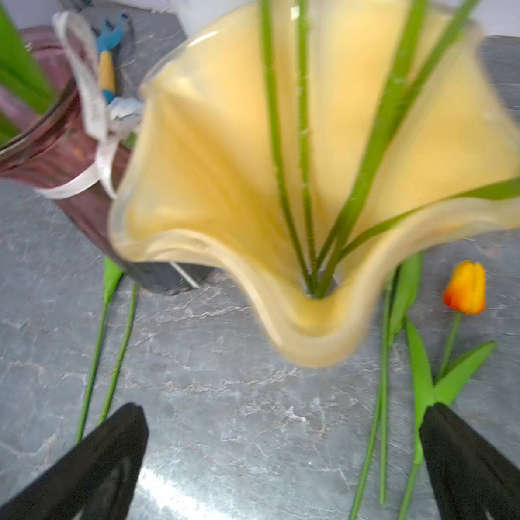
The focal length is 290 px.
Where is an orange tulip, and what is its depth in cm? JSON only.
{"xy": [466, 287], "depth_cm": 26.0}
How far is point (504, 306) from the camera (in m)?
0.278
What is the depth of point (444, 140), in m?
0.108
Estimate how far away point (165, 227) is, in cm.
10.9
